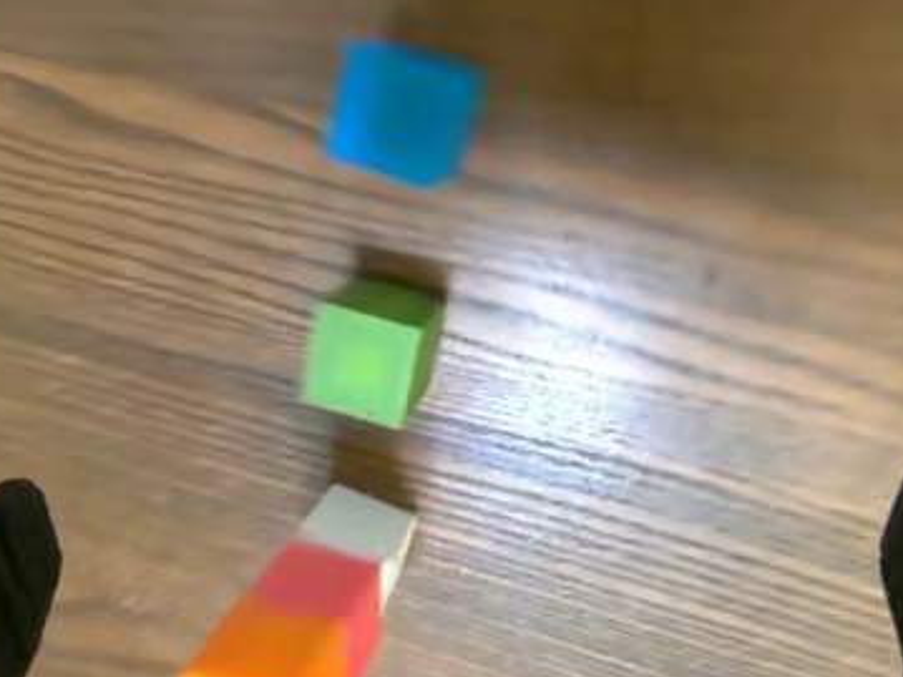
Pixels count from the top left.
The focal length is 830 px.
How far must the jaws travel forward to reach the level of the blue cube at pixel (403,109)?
95 mm

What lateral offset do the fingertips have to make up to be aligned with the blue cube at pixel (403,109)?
left by 11 mm

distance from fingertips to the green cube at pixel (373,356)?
90 mm

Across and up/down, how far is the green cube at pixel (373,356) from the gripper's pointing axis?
left by 18 mm / down by 31 mm

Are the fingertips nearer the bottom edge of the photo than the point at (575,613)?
no

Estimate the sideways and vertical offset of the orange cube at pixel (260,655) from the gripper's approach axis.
left by 38 mm / down by 73 mm

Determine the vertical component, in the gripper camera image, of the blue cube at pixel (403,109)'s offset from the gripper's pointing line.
up by 22 mm

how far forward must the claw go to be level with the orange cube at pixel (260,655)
35 mm

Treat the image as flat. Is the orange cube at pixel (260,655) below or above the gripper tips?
below

